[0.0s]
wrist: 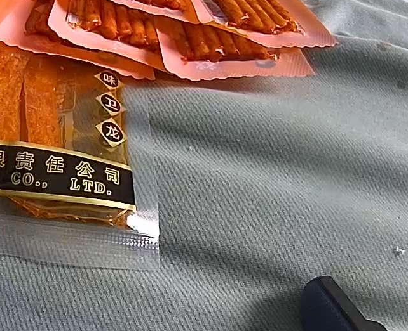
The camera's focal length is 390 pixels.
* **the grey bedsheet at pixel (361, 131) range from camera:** 0.176 metres
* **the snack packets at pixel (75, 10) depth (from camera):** 0.169 metres
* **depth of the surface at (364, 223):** 0.149 metres
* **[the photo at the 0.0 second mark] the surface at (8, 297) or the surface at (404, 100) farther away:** the surface at (404, 100)
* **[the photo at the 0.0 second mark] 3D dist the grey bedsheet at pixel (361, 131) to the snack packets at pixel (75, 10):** 0.145 metres
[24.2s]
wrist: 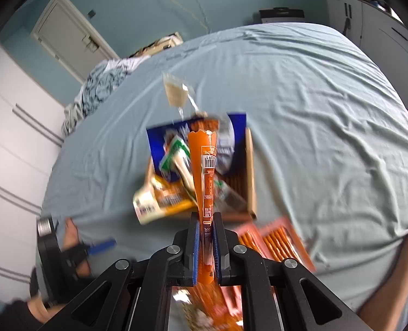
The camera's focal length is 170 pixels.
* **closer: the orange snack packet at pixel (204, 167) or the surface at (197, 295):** the orange snack packet at pixel (204, 167)
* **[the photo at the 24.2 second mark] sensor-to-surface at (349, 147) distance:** 0.214 metres
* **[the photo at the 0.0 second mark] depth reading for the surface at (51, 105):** 0.142 metres
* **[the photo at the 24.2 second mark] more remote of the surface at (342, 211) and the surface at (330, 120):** the surface at (330, 120)
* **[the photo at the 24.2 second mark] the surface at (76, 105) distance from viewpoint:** 0.959 metres
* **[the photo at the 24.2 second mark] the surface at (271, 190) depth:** 0.249 metres
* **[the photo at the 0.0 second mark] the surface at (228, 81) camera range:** 0.179 metres
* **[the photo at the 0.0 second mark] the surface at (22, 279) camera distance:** 0.116 metres
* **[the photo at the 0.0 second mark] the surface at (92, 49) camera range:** 0.161 metres
